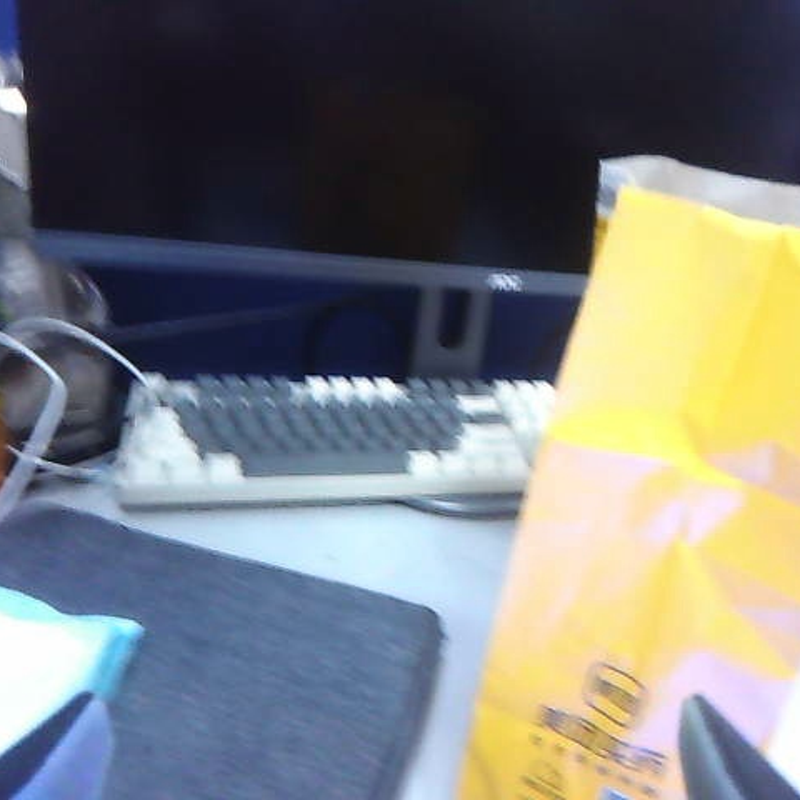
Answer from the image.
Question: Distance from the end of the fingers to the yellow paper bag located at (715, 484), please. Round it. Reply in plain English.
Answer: The distance separating the yellow paper bag located at (715, 484) from the fingertips is 16 cm.

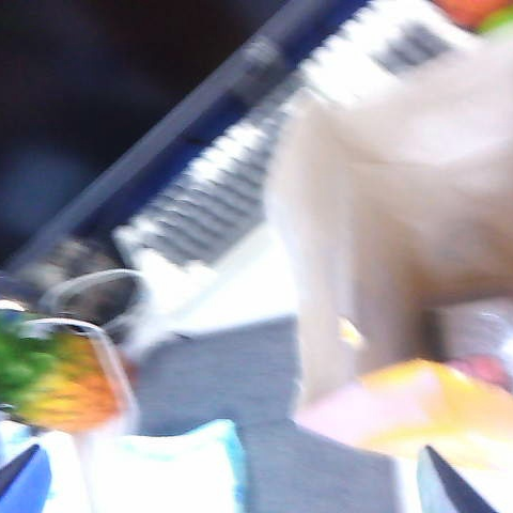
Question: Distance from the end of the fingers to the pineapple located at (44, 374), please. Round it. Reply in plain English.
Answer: The distance separating the pineapple located at (44, 374) from the fingertips is 43 cm.

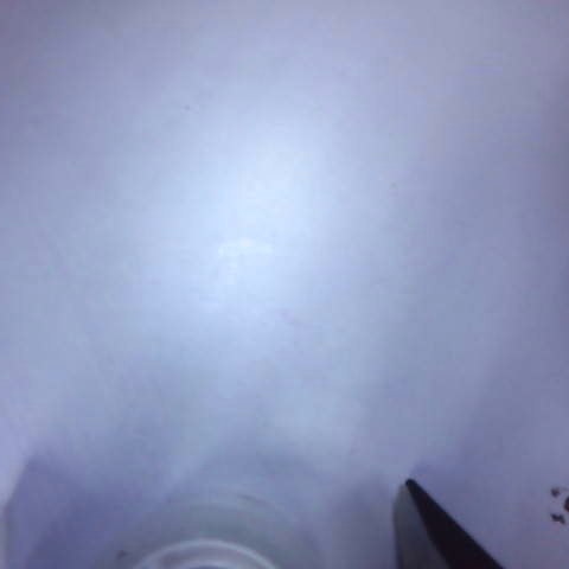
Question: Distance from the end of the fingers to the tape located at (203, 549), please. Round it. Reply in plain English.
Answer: The distance separating the tape located at (203, 549) from the fingertips is 2 cm.

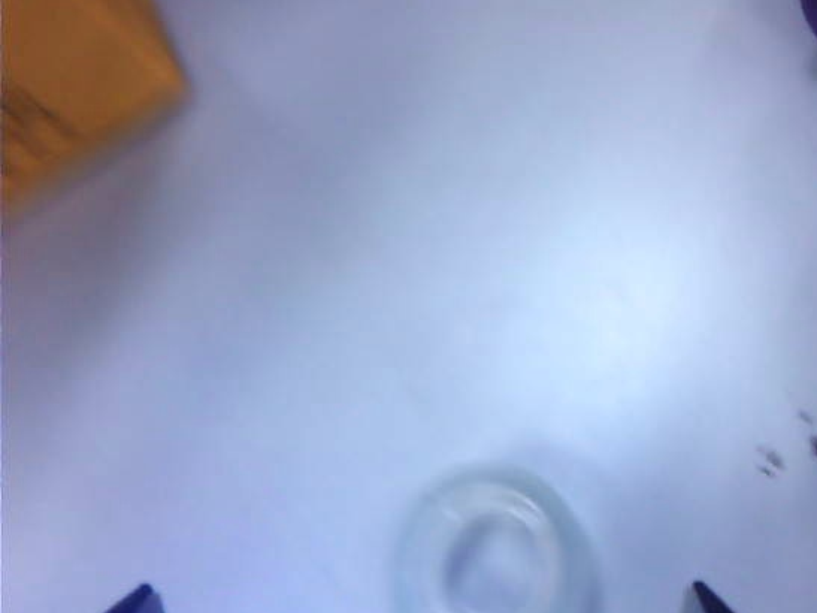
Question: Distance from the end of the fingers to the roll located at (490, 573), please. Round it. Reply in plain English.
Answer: The distance separating the roll located at (490, 573) from the fingertips is 8 cm.

